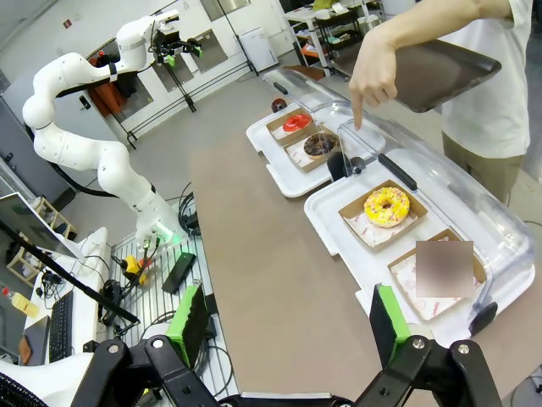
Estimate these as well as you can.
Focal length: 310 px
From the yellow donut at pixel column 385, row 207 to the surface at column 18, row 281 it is 338 cm.
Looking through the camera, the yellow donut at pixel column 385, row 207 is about 62 cm away.
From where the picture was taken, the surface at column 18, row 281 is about 231 cm away.
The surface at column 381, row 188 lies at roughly 64 cm from the camera.
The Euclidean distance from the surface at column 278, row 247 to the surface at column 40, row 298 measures 123 cm.
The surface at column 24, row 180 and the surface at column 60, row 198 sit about 68 cm from each other.
